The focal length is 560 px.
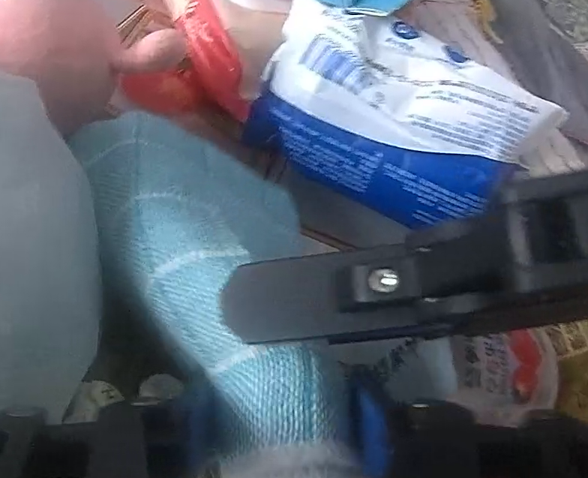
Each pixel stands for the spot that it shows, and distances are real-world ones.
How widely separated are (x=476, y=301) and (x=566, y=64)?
1.034 ft

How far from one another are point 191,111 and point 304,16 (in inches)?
3.33

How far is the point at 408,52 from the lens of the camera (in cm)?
23.1

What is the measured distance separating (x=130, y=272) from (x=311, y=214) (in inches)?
4.85

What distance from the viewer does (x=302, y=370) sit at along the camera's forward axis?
0.12 m

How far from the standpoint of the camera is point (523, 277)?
8.1 cm

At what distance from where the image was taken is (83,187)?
0.16 meters

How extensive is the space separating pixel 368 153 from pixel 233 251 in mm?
108

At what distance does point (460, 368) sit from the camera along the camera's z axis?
6.65 inches

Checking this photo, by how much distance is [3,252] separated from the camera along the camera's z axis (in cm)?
12.6

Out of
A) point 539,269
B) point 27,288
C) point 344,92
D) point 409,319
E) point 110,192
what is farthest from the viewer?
point 344,92

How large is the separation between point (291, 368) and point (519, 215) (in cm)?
6.2

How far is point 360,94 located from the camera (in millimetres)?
224

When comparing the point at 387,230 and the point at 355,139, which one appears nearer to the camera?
the point at 355,139

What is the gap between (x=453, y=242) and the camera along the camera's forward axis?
0.318 feet

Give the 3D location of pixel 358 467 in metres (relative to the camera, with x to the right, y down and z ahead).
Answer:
(0.014, 0.050, 0.115)

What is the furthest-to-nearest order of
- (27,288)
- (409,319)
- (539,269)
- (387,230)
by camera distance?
(387,230) > (27,288) > (409,319) > (539,269)

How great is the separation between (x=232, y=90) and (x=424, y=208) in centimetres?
10.7

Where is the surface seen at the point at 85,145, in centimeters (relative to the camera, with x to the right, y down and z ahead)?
(-7.3, -3.3, 18.6)

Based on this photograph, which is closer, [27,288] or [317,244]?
[27,288]

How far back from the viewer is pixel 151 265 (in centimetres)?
14.7

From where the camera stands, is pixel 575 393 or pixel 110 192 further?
pixel 575 393

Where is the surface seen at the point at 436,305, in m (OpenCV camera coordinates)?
(0.026, 0.012, 0.099)
